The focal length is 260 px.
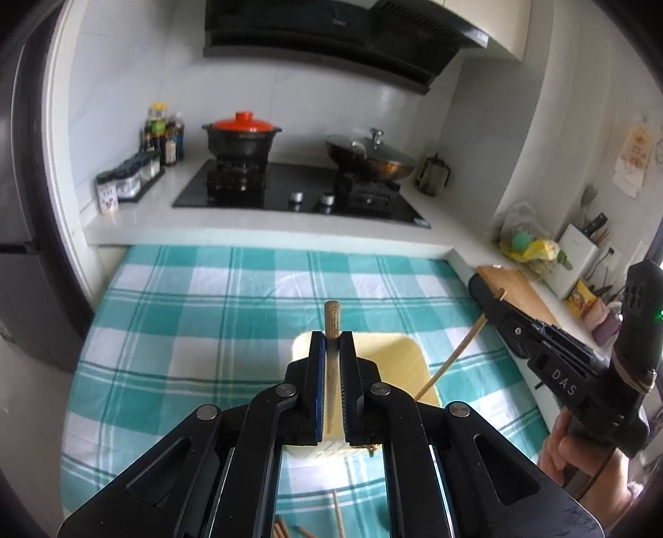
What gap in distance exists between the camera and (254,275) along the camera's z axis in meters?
0.516

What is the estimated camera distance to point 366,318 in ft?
1.621

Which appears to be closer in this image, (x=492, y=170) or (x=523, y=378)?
(x=523, y=378)

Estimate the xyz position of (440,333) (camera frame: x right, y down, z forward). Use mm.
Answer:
(237, 126, 500)

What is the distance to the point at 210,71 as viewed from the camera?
673 mm

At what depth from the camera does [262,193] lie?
694 millimetres

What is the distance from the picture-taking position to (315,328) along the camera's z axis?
44.9 centimetres

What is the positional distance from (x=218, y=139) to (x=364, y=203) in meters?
0.489

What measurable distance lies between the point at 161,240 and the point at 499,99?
1.205m

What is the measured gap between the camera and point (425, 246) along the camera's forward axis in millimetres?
681

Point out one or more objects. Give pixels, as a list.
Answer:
- single chopstick (332,326)

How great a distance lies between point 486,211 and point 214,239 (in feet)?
2.956

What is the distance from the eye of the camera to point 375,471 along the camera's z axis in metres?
0.271

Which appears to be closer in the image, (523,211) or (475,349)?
(475,349)

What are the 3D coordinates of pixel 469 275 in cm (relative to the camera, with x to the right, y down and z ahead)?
(38.5, 0.5, 62.9)

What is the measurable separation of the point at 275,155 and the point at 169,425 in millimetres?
998

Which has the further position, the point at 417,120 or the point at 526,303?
the point at 417,120

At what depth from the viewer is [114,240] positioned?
0.466m
